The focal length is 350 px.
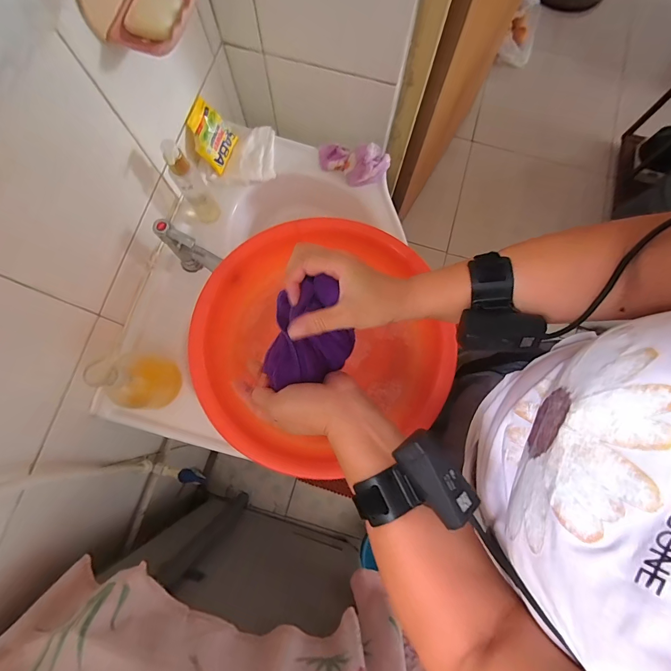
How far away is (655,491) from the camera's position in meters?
0.182

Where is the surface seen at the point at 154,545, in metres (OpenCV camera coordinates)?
(-0.410, 0.477, 0.785)

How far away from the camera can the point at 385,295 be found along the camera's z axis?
325 millimetres

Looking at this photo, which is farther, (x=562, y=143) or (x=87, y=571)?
(x=562, y=143)

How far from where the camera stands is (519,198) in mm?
1735

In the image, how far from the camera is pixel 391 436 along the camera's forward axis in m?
0.300

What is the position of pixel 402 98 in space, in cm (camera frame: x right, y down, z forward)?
(13.3, -47.2, 68.9)

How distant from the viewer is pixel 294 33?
0.588 m

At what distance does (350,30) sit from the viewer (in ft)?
1.871

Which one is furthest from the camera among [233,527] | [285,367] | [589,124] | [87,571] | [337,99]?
[589,124]

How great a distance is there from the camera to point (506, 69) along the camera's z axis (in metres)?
1.536

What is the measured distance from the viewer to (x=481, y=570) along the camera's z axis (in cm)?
26.2

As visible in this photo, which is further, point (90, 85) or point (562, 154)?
point (562, 154)

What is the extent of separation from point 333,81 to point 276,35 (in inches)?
4.65

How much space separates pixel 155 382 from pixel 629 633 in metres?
0.564

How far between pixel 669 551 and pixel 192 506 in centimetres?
123.5

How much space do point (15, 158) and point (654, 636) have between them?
604 mm

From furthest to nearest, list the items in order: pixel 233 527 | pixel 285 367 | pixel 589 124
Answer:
pixel 589 124 → pixel 233 527 → pixel 285 367

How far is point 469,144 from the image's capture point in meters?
1.504

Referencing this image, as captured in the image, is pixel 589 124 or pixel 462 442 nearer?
pixel 462 442

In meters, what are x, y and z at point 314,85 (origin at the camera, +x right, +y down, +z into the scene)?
(-0.040, -0.480, 0.666)

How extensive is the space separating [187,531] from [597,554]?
3.156 ft

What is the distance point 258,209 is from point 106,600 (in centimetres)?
68.3
